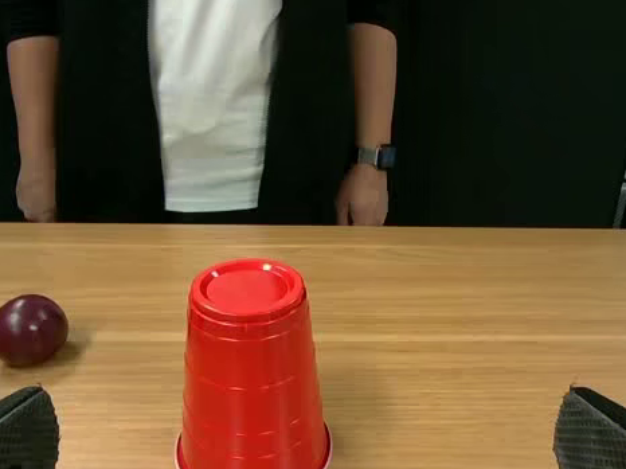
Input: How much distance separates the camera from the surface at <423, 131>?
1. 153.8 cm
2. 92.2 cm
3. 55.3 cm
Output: 2. 92.2 cm
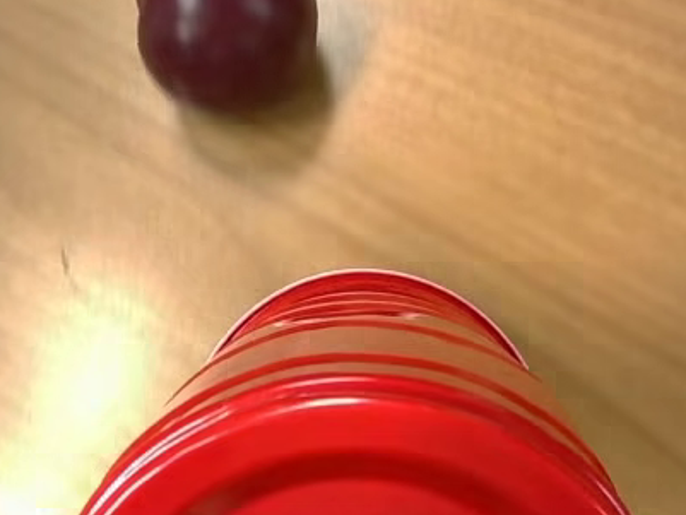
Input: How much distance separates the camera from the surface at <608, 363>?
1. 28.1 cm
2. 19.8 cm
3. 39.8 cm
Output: 2. 19.8 cm
